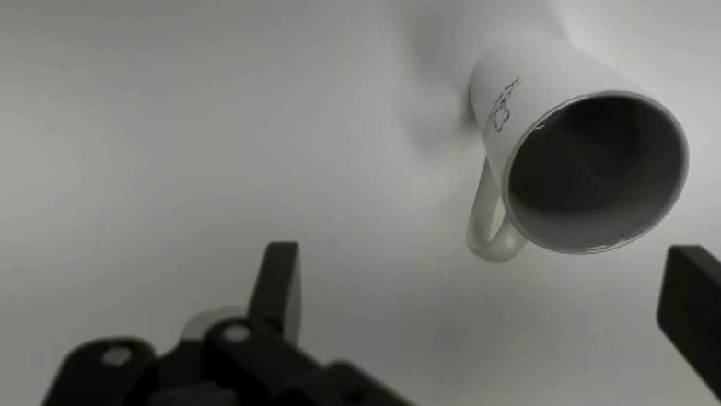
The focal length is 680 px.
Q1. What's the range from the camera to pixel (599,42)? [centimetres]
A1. 40.5

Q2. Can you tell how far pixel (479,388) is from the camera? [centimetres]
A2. 51.7

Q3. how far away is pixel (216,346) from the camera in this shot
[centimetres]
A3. 11.2

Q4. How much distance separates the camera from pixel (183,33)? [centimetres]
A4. 38.8

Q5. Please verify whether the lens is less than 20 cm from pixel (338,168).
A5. no

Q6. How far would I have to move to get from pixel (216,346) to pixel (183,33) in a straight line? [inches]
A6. 12.3

